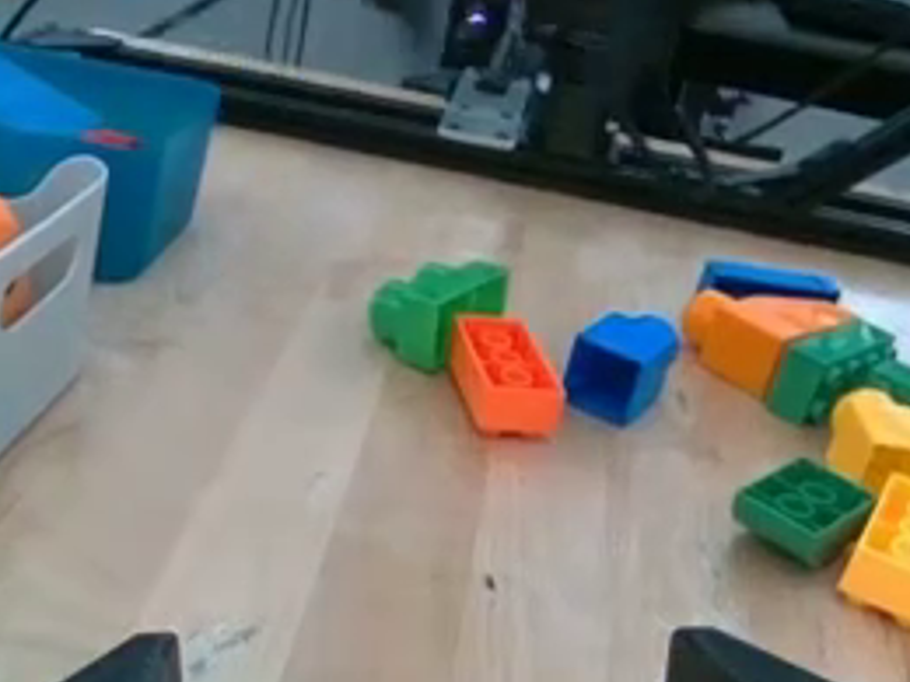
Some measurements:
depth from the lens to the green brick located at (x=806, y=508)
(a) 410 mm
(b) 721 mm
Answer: (a) 410 mm
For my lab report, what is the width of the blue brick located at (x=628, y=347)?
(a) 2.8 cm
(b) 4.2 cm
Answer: (b) 4.2 cm
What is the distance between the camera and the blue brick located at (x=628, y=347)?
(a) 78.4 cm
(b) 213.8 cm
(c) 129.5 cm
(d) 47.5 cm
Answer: (d) 47.5 cm
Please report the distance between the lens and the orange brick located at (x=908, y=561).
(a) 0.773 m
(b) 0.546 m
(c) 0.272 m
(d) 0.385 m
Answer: (d) 0.385 m
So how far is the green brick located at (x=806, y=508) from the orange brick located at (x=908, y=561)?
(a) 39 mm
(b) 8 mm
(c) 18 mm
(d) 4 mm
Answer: (a) 39 mm
